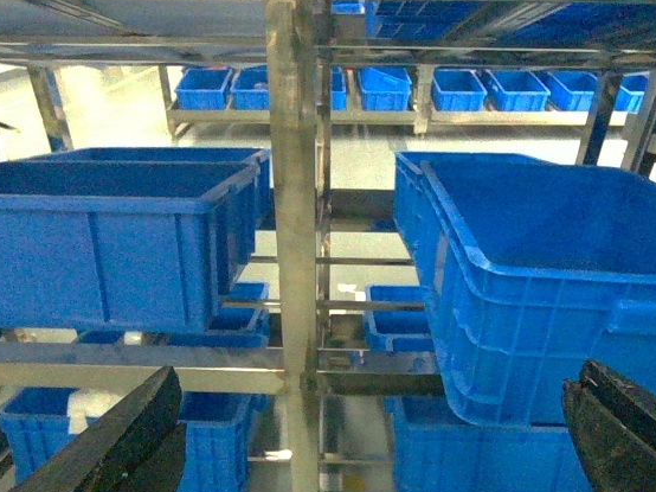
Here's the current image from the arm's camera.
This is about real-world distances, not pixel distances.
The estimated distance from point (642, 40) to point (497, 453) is 65.3 cm.
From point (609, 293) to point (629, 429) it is 33.8 cm.
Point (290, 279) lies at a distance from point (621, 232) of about 55.6 cm.
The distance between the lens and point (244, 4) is 40.6 cm.
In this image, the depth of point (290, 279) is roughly 48.4 cm.
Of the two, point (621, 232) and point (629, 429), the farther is point (621, 232).
